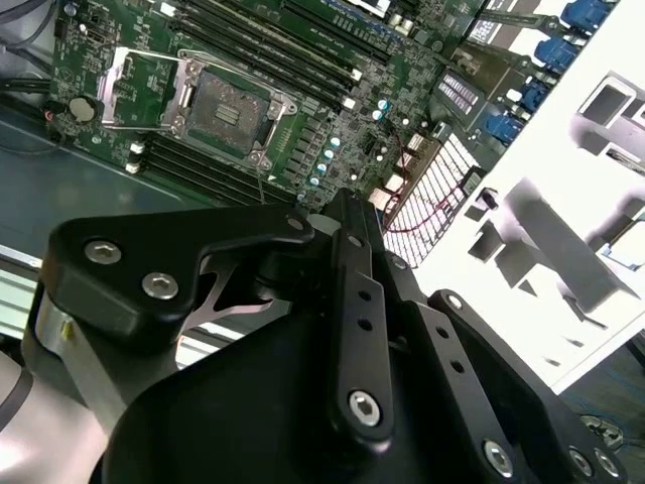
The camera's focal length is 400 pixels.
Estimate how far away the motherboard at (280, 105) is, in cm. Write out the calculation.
Actual size ≈ 31.9 cm
Edge pixels: (48, 105), (426, 105)
Size in pixels = 426 - 48 = 378 px
Distance = focal length · actual size / size in pixels = 400 · 31.9 / 378 = 33.8 cm
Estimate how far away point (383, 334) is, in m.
0.085
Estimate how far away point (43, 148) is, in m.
0.341
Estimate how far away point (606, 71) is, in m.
0.172
